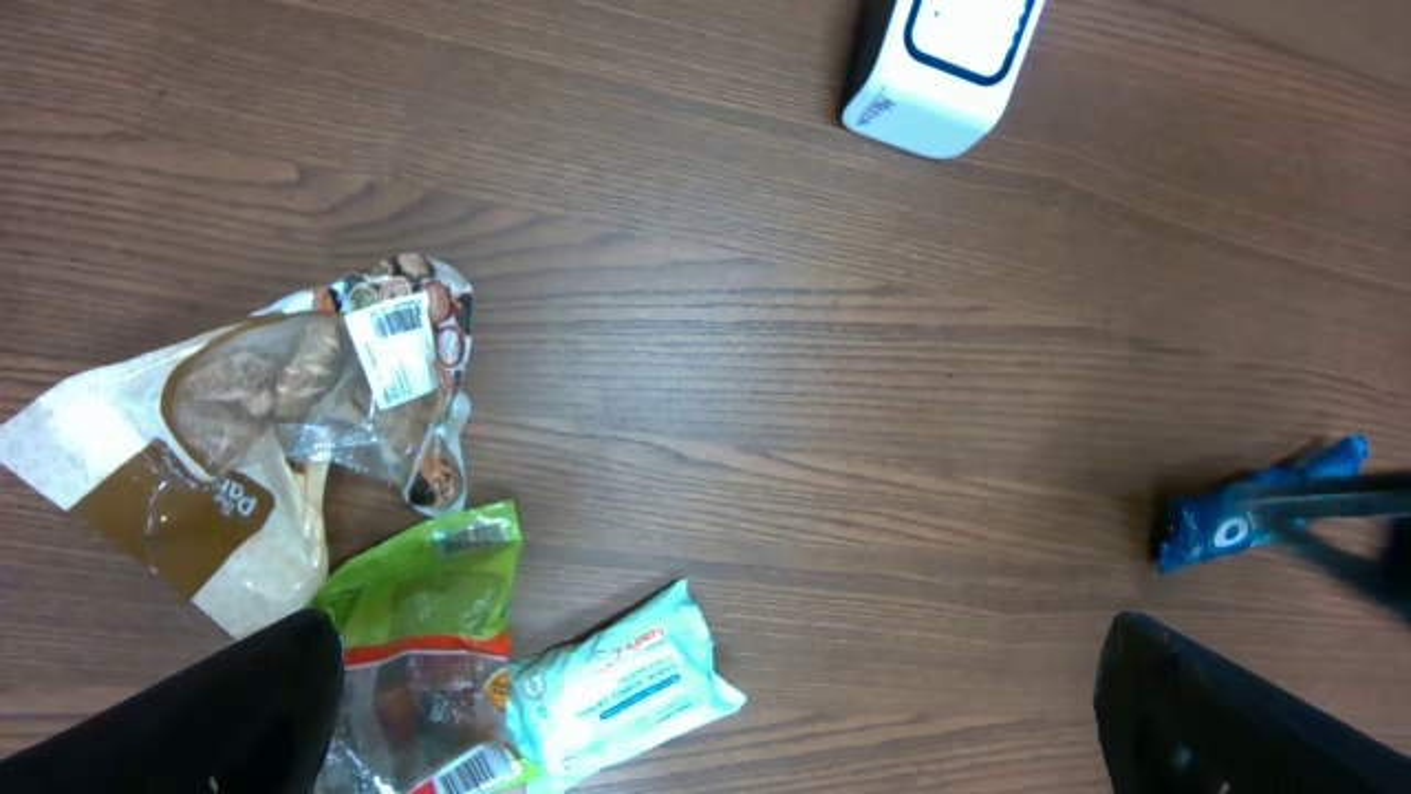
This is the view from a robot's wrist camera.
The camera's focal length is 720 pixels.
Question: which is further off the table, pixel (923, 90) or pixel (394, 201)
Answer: pixel (923, 90)

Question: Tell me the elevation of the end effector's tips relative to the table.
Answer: ~34.0 cm

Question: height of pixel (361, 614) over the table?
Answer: ~4.0 cm

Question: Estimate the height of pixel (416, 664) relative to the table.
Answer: ~4.1 cm

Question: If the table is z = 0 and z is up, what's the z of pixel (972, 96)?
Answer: ~6.3 cm

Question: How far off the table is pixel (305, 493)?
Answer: ~4.9 cm

